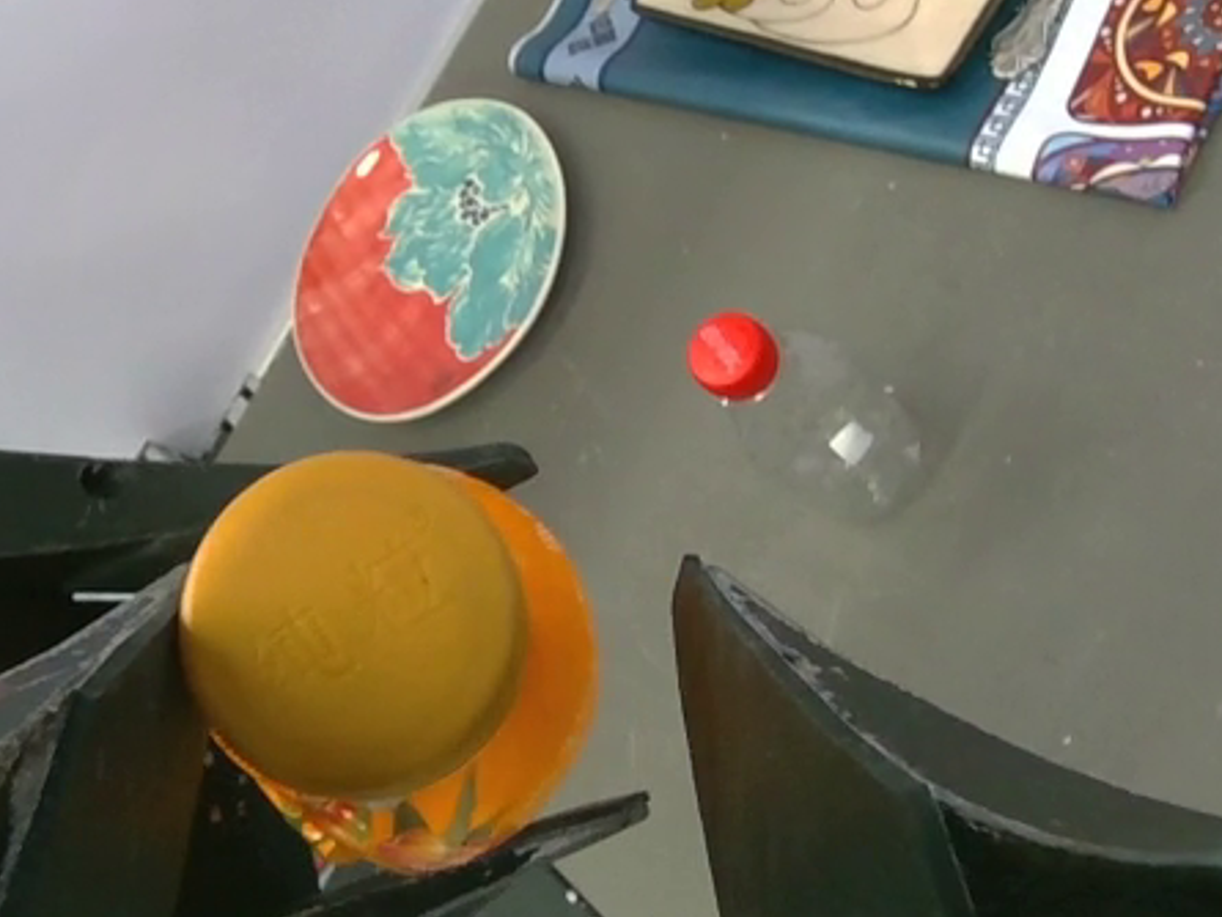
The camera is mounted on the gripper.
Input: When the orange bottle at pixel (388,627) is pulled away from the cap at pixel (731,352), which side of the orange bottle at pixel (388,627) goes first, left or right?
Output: Left.
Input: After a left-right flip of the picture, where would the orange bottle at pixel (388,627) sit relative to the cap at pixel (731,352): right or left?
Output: Right.
